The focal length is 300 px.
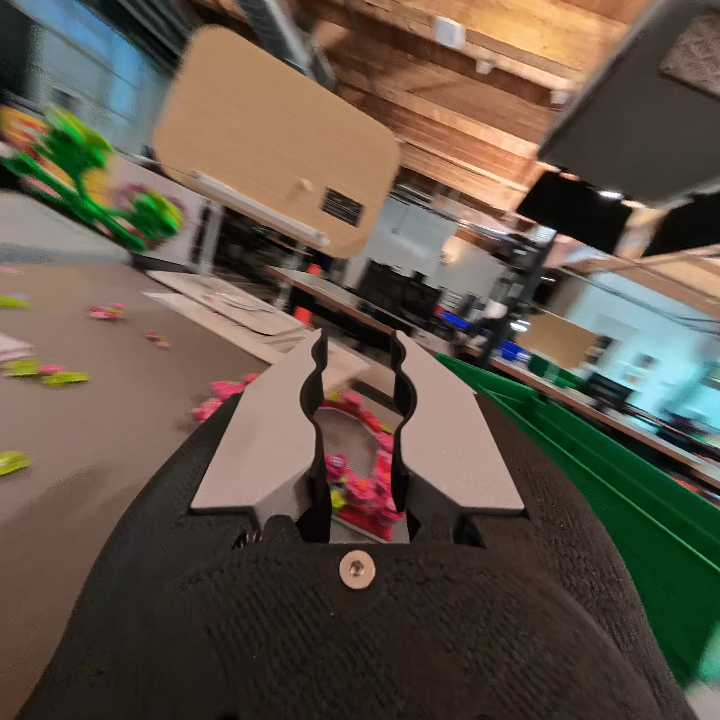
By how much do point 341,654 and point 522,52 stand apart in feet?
13.13

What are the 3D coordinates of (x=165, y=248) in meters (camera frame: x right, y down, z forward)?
(-0.368, -0.212, 0.573)

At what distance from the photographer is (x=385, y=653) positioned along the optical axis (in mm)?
41

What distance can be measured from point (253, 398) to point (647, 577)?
0.24 metres

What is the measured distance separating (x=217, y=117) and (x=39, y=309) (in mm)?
375

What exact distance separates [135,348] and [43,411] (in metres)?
0.11

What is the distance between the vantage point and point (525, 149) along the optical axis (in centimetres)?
443.4

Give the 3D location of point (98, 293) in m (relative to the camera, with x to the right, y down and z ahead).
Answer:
(-0.305, -0.078, 0.352)

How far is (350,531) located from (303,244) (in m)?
0.45

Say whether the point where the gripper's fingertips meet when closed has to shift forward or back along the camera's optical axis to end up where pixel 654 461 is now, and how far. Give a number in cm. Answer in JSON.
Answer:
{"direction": "forward", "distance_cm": 139.5}

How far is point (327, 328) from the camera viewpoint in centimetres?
372.9

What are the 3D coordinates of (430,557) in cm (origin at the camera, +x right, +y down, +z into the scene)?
(1.2, 3.4, 5.2)

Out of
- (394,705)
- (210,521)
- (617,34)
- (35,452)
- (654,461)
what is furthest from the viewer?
(617,34)

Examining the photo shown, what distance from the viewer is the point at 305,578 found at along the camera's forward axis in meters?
0.05

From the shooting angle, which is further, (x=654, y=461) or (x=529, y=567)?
(x=654, y=461)

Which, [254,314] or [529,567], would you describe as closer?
[529,567]

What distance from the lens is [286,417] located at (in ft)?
0.28

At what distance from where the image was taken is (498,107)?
12.181 feet

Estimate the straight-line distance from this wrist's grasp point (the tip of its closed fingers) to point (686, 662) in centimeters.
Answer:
23.8

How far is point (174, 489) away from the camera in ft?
0.22

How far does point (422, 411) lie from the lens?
0.287 ft

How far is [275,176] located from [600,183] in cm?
49.6

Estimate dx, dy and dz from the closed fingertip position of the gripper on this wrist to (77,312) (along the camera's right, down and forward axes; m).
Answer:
(-0.277, -0.033, 0.143)

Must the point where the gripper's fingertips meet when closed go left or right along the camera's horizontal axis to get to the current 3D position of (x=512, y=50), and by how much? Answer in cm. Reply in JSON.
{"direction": "right", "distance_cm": 134.6}

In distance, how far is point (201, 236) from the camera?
361.2 cm

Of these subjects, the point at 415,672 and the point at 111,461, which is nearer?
the point at 415,672

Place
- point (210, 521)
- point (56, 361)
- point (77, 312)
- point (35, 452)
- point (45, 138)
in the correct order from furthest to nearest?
point (77, 312)
point (56, 361)
point (35, 452)
point (45, 138)
point (210, 521)
